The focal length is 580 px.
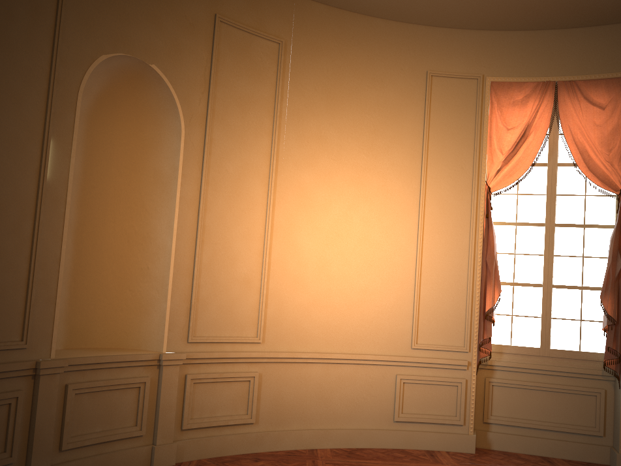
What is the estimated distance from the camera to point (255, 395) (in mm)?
5130

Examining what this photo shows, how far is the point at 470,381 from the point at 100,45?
4367mm

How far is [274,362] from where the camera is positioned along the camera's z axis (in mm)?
5269

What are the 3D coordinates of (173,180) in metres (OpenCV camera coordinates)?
(-1.13, -0.43, 4.84)

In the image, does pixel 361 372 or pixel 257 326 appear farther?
pixel 361 372

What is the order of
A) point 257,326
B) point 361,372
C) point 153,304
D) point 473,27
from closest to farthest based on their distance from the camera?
point 153,304 → point 257,326 → point 361,372 → point 473,27

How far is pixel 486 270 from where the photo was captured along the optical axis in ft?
18.5

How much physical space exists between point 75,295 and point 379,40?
12.3 feet

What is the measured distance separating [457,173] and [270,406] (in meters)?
2.92

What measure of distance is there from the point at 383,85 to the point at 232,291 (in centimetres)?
257

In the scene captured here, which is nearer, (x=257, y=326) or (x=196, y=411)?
(x=196, y=411)

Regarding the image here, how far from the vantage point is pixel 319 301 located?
5.49 metres

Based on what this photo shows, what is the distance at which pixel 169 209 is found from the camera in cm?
481

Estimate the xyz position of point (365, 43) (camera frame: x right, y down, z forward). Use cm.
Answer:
(56, -190, 586)

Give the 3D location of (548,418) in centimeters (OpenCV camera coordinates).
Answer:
(236, 183, 556)

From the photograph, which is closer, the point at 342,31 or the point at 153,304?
the point at 153,304

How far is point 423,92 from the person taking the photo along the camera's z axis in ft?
19.4

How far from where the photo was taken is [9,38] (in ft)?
11.9

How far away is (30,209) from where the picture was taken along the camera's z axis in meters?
3.78

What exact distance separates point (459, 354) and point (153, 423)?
2924 mm

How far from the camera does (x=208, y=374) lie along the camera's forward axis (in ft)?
16.1

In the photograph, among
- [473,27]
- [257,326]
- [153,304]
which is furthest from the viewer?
[473,27]

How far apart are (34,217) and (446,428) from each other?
161 inches
